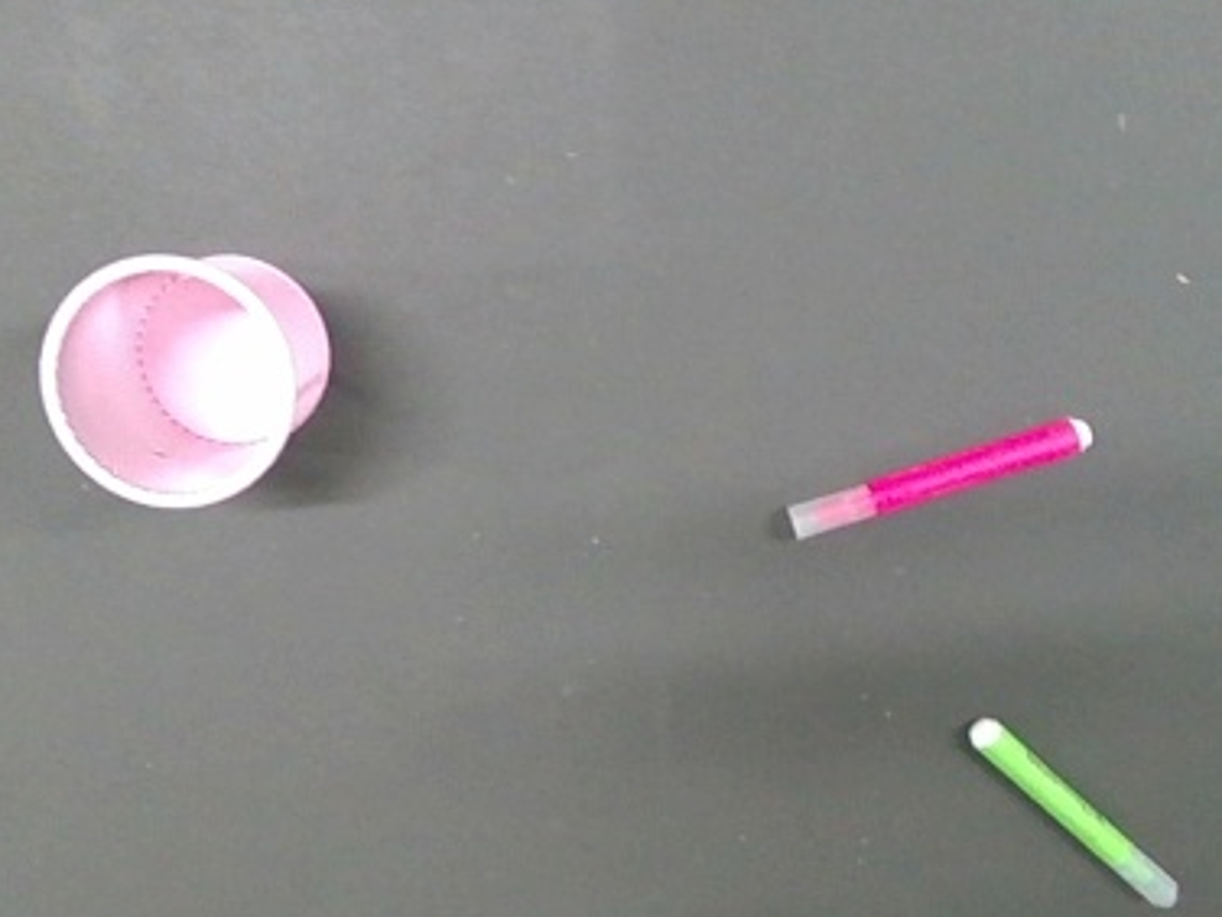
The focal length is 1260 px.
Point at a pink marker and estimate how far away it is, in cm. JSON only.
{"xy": [1067, 434], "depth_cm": 54.0}
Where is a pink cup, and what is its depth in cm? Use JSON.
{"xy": [180, 365], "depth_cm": 53.5}
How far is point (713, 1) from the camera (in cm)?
50.1
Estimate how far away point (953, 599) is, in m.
0.57
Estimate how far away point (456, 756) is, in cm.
58.7
